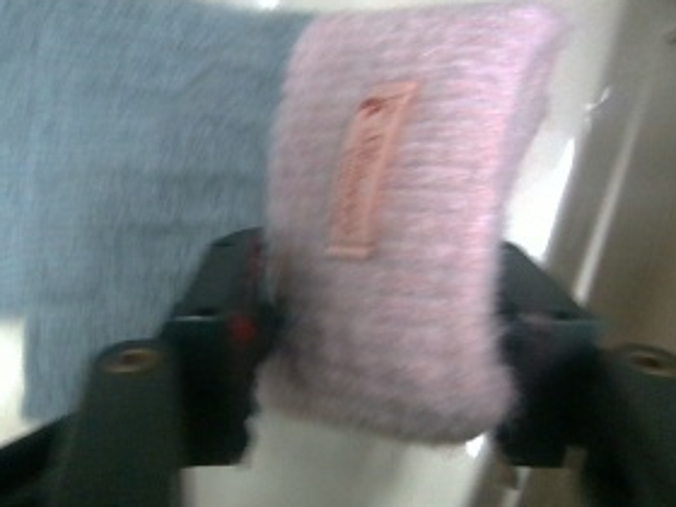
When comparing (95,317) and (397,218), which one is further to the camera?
(95,317)

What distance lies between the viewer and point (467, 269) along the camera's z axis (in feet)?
0.251

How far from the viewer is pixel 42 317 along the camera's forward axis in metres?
0.145

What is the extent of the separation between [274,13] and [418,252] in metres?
0.098

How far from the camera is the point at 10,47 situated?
143 mm

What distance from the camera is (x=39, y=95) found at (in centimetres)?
14.3

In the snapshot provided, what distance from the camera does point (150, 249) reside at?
0.142 m

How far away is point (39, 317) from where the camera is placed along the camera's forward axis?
0.145 metres

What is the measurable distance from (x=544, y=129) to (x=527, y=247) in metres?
0.031

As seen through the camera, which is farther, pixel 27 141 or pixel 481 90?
pixel 27 141

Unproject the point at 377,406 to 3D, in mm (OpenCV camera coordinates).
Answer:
(6, 24, 83)

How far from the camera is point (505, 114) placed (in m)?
0.076

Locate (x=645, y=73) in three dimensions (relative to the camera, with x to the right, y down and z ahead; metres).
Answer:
(0.078, -0.046, 0.137)

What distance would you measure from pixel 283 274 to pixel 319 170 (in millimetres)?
19

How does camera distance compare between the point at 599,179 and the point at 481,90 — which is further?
the point at 599,179

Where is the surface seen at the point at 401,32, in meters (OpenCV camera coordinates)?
(0.010, -0.035, 0.083)

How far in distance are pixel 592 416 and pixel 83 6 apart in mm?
158

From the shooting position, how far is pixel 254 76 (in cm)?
14.1

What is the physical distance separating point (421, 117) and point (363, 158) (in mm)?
11

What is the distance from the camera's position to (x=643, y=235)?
13.6 cm

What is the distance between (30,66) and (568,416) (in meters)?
0.157
